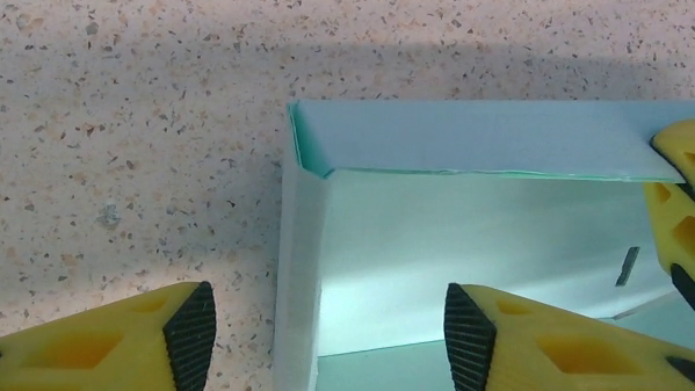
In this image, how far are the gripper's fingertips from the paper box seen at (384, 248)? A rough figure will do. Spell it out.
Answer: three inches
